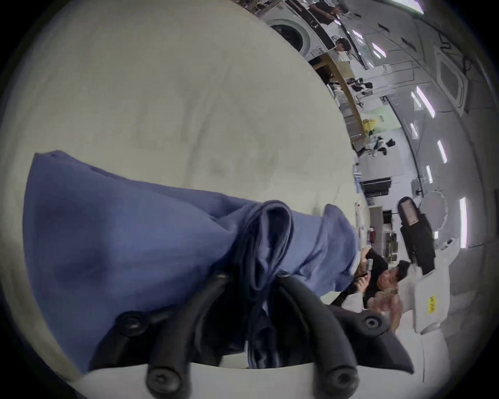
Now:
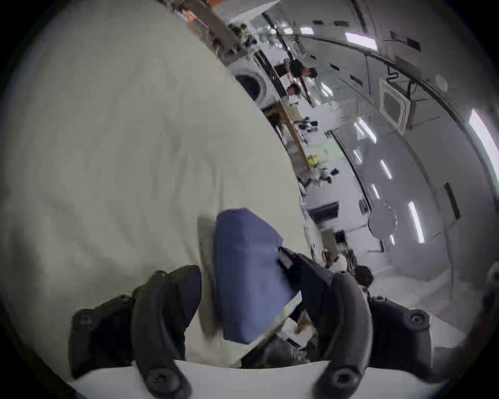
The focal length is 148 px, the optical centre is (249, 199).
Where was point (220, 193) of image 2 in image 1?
[196, 143]
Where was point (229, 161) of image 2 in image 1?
[236, 92]
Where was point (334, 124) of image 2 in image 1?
[389, 89]
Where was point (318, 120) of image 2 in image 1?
[373, 82]
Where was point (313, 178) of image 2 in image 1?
[367, 147]
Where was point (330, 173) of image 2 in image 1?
[386, 143]
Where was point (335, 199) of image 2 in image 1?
[388, 175]
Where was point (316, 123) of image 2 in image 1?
[370, 85]
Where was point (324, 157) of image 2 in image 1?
[380, 125]
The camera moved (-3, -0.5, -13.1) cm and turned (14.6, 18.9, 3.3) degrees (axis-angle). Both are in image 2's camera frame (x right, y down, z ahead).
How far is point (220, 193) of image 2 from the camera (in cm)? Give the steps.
Match in image 1: (196, 143)
Lens distortion: too large to triangulate
Depth by eye ~ 22.2 cm
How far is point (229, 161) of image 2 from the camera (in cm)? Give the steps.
Match in image 1: (236, 92)
Lens distortion: too large to triangulate
Depth by eye ~ 28.0 cm
